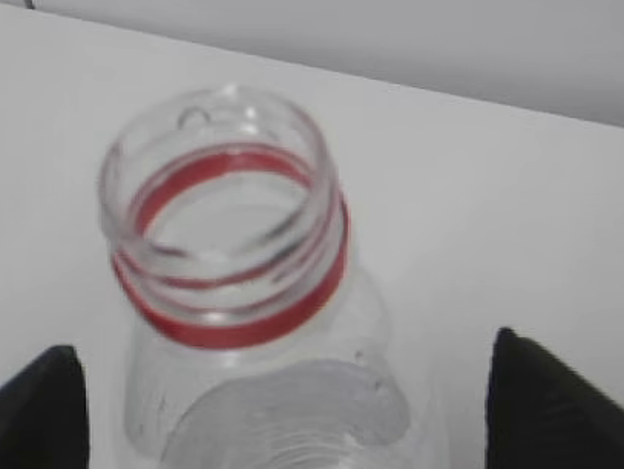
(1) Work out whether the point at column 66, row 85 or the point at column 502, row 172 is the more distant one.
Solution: point at column 66, row 85
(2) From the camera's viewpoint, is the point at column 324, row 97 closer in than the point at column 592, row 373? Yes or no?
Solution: No.
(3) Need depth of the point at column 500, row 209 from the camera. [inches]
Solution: 14.8
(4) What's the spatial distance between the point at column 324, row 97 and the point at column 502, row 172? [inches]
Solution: 4.5
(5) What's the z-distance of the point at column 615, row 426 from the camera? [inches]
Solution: 3.5
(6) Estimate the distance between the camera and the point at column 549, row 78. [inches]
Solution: 16.4
